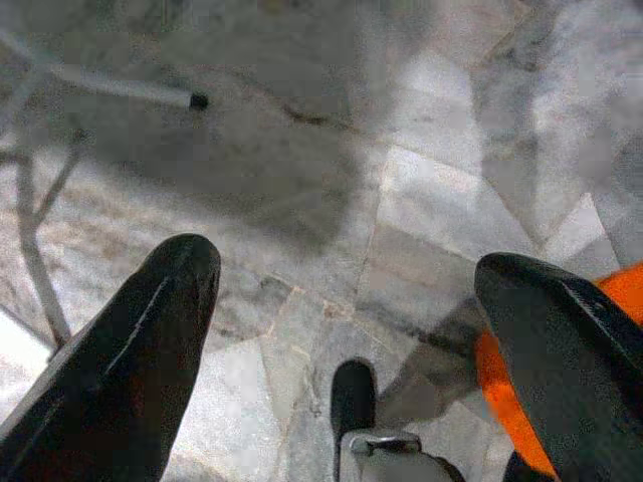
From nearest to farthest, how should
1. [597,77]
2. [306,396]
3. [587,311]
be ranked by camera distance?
[587,311] < [306,396] < [597,77]

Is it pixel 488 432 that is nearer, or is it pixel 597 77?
pixel 488 432

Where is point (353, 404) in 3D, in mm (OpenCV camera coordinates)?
(42, 242, 599)

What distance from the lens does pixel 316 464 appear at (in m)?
0.613

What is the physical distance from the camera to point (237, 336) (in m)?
0.652

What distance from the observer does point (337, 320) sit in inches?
26.05

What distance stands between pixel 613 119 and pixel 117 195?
918mm

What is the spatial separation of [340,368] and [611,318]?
61.0 cm

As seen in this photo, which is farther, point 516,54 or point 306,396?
point 516,54

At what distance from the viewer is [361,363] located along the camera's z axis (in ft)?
2.124

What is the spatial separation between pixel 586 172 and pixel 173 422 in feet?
2.782

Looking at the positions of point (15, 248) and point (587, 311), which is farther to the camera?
point (15, 248)

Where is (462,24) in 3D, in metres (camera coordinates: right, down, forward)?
(0.274, -0.430, 0.799)

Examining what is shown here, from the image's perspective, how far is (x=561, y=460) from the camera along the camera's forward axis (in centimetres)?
7.1

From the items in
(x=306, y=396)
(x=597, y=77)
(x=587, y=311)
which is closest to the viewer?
(x=587, y=311)

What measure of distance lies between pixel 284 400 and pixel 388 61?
2.097 ft

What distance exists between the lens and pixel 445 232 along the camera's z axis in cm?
70.2

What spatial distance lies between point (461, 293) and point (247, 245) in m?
0.368

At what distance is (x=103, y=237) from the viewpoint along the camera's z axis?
68.0 cm

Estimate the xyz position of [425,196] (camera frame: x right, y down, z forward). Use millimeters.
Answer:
(178, -78, 715)

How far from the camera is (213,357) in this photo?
64.3 cm

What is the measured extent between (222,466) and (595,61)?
0.992 meters

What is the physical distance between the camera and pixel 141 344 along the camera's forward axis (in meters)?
0.061
